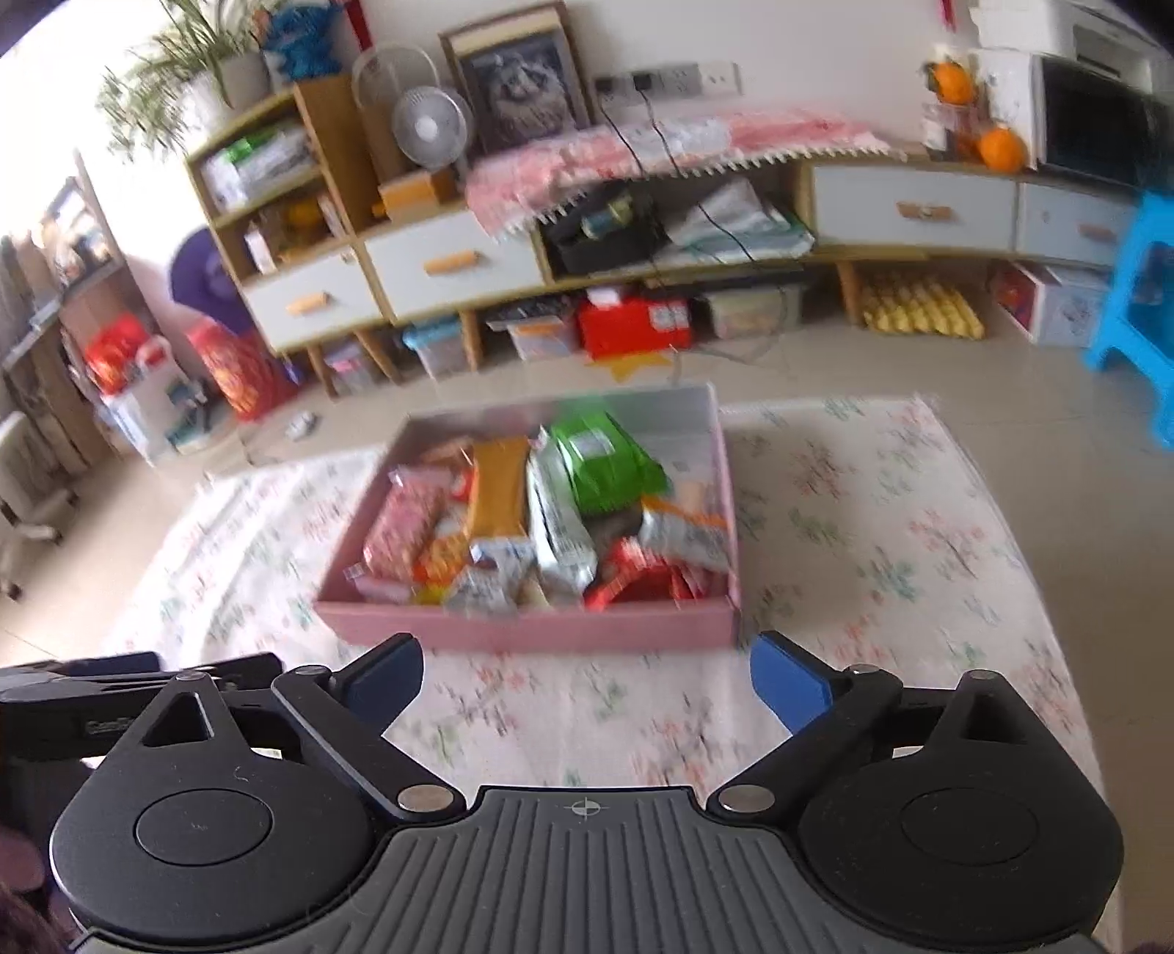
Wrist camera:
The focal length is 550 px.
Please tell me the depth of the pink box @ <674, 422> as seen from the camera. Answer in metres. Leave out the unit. 0.403
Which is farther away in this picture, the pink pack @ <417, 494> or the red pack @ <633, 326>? red pack
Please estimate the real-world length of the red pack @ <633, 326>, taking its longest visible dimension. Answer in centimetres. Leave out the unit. 22.4
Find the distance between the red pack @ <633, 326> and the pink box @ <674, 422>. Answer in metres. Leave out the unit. 0.741
